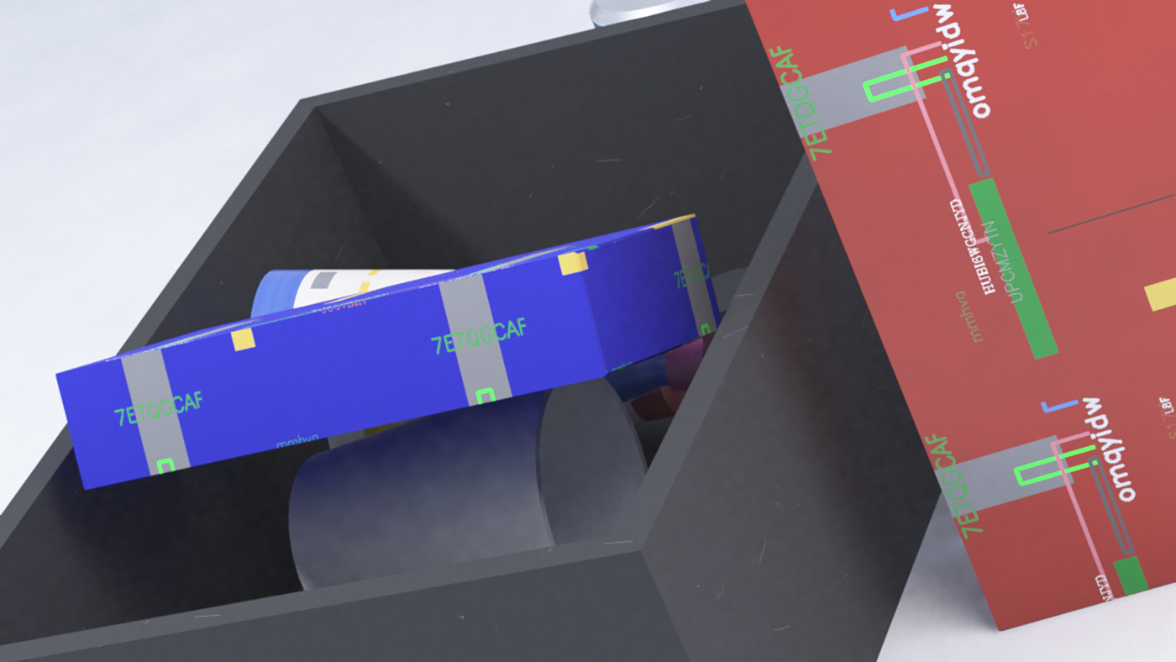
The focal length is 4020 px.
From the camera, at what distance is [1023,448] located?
1.207 meters

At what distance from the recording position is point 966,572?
4.192ft

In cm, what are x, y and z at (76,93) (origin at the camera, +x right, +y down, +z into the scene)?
(-25.8, -11.9, 202.0)

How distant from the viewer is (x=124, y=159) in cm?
190.9

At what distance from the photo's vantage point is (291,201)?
148.6 centimetres

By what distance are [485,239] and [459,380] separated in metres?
0.299

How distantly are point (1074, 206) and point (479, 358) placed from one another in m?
0.190

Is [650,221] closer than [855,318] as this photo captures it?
No

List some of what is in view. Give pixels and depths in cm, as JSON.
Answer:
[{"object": "box", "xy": [392, 353], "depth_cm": 123.8}]

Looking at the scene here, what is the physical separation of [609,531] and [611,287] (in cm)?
15.5

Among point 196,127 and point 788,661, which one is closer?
point 788,661

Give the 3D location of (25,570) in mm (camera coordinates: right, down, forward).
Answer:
(-180, 76, 1285)

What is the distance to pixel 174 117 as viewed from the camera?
1.934m

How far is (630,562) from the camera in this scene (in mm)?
1115

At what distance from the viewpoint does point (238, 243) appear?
1446mm

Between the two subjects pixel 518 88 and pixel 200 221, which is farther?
pixel 200 221

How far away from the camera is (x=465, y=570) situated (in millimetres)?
1141

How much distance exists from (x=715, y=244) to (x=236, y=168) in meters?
0.405
